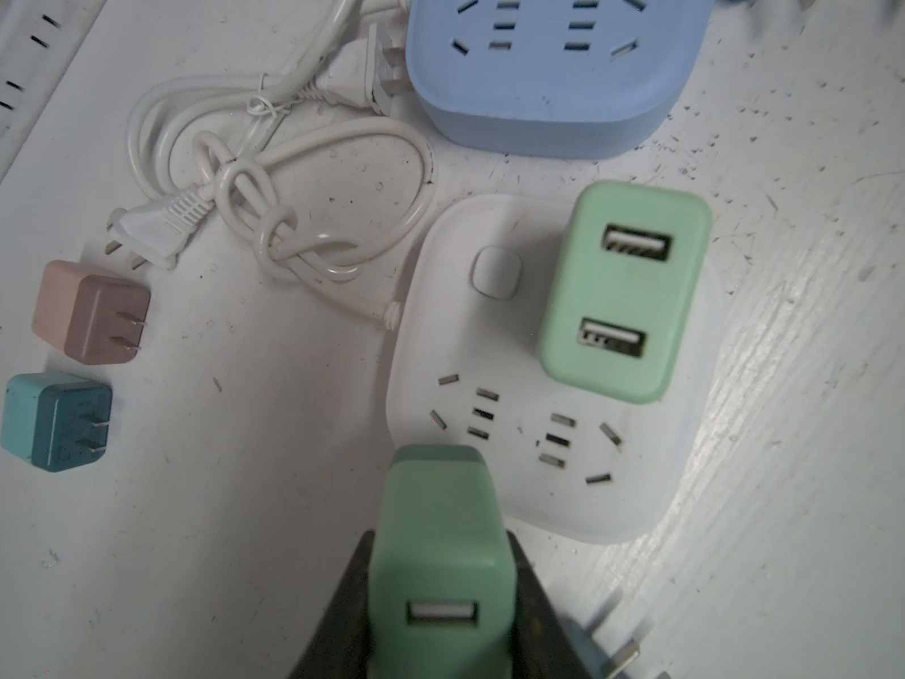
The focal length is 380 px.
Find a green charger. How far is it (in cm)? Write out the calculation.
Position in the image: (625, 287)
Edges: (556, 270), (690, 306)
Span in pixels = sqrt((690 - 556)**2 + (306 - 270)**2) = 139 px
Physical span ~ 2.6 cm
Distance = focal length * physical span / span in pixels = 380 * 2.6 / 139 = 7.1 cm
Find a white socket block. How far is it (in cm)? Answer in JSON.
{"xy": [655, 447], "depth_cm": 11.4}
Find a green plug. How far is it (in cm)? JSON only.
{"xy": [434, 516], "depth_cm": 7.6}
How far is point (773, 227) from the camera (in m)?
0.13
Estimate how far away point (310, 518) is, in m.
0.18
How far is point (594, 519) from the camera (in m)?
0.12
